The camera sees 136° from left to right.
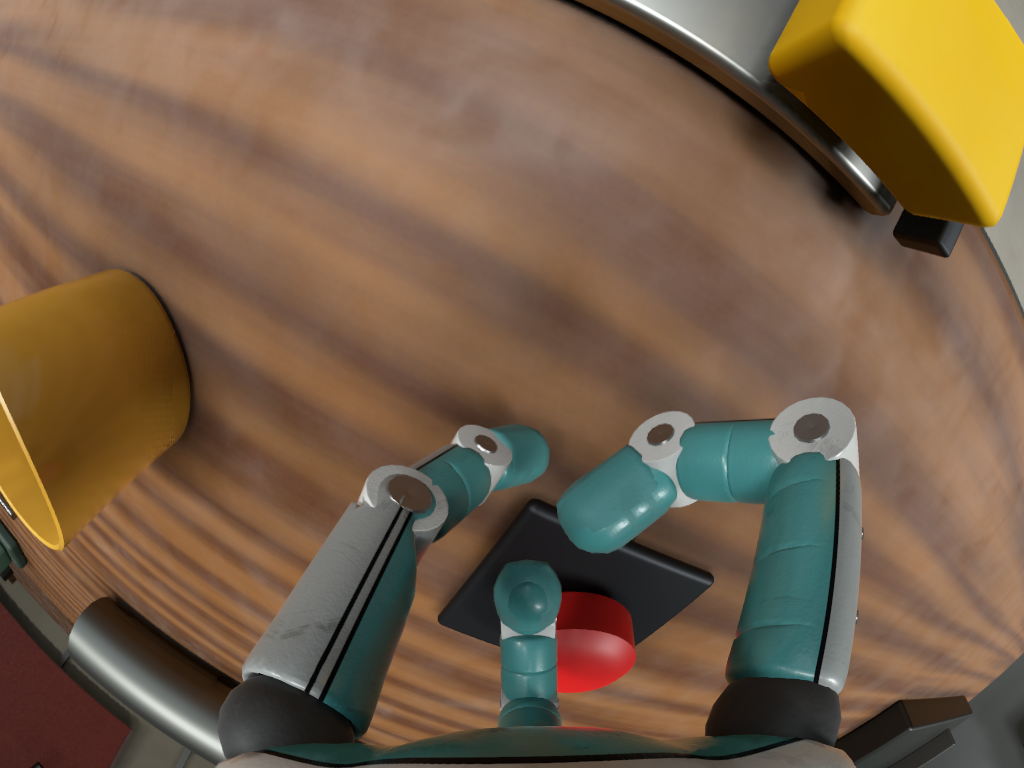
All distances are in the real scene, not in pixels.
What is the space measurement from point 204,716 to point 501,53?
1.759ft

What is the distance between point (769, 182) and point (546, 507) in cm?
13.9

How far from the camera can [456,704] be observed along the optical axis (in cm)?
25.2

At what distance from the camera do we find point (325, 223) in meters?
0.128

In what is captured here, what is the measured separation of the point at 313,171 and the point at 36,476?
0.458 feet

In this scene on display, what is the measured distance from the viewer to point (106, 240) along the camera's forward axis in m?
0.135

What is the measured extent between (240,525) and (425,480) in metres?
0.178

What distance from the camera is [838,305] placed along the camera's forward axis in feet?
0.396

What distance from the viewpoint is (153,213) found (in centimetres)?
12.9

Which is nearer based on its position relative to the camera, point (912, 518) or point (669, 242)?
point (669, 242)

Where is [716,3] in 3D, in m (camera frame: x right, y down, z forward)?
(0.057, -0.106, 0.077)

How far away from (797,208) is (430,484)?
0.136 m

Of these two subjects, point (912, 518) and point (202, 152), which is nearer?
point (202, 152)

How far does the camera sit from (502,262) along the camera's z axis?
129 millimetres

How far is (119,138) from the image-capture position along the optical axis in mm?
114

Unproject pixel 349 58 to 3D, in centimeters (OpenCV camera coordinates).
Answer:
(-5.2, -10.5, 10.4)

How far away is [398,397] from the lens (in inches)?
5.96

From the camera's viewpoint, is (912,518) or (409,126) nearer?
(409,126)

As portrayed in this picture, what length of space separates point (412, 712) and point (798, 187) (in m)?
0.403

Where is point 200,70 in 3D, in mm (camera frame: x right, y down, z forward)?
(-120, -121, 104)

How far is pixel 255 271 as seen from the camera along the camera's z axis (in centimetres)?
13.6
